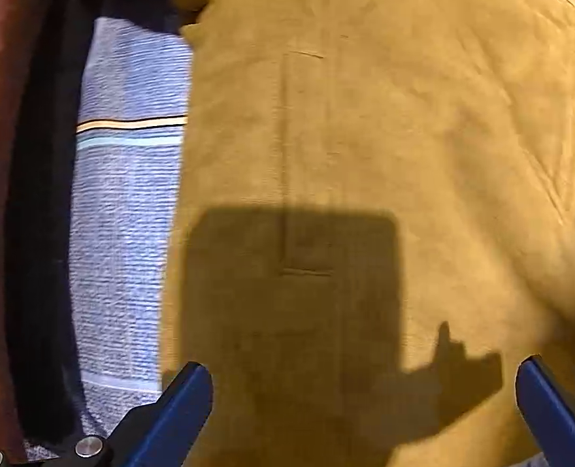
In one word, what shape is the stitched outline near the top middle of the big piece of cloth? Rectangular
Guess how far the tan suede jacket at (x=398, y=103) is from the lens. Give it in inches. Around 8.0 in
How much distance separates the camera from the surface at (x=168, y=81)? Give it in inches. Around 10.4 in
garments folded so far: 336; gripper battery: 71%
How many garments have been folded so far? 336 garments
Answer this for the image: the point at (x=131, y=213) closer to the camera than the surface at (x=252, y=213)? (Y/N) N
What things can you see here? A mustard-tan garment, a blue woven cloth with stripes, some dark and maroon fabric, and two blue gripper fingers.
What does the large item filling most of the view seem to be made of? Soft, suede-like fabric
Based on this photo, what's the distance between the tan suede jacket at (x=398, y=103) and the point at (x=131, y=213)? Give it in inches. Around 6.9 in
